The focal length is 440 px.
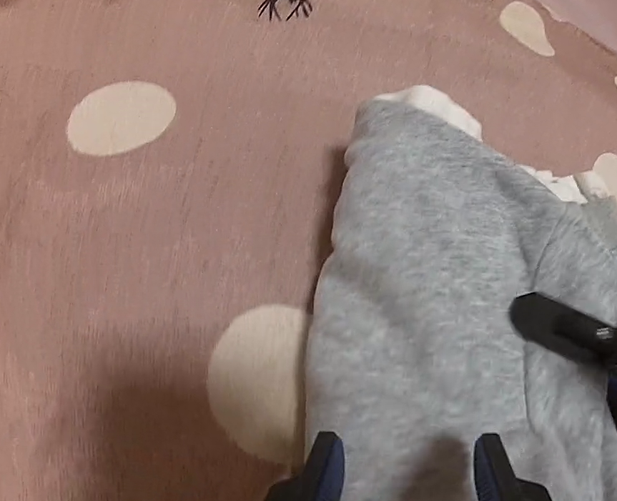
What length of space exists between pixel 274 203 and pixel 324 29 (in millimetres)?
142

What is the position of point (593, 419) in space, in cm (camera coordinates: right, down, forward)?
(10.6, 6.2, 13.1)

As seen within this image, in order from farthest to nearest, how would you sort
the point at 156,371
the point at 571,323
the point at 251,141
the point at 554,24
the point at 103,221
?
the point at 554,24 > the point at 251,141 > the point at 103,221 > the point at 156,371 > the point at 571,323

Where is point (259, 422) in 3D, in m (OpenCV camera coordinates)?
(-0.022, 0.070, 0.173)

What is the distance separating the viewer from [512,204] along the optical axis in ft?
0.63

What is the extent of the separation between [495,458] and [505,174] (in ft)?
0.47

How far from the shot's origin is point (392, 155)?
187mm

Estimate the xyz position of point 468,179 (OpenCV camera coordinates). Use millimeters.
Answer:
(70, -34, 188)

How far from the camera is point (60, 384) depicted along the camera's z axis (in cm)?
15.9

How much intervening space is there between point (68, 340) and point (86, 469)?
5.4cm

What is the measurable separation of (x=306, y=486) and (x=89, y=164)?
0.20 meters

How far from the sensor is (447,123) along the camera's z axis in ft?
0.65

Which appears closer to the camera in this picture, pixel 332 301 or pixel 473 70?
pixel 332 301

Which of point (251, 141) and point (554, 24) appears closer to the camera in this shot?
point (251, 141)

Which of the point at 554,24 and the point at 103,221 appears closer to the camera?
the point at 103,221

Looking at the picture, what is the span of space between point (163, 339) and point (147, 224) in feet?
0.19

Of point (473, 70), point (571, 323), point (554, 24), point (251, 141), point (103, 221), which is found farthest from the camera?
point (554, 24)

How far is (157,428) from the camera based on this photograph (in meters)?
0.16

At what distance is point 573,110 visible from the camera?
329 millimetres

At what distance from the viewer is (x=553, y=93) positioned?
323 millimetres

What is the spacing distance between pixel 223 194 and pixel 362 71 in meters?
0.14

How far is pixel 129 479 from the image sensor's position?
14.7 centimetres

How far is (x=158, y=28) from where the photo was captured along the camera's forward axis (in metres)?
0.26
